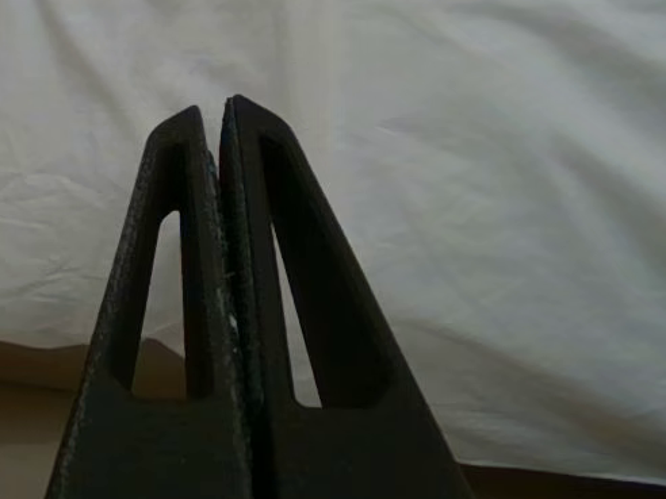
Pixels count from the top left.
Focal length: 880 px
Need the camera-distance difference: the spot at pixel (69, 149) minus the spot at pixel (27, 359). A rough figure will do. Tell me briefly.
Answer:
About -33cm.
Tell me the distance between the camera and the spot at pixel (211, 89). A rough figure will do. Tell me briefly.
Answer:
About 51cm from the camera.
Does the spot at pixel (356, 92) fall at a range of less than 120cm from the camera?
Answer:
yep
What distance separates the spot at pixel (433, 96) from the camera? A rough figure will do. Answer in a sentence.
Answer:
It's about 51cm away.
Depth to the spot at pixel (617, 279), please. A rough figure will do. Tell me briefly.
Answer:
Approximately 55cm.
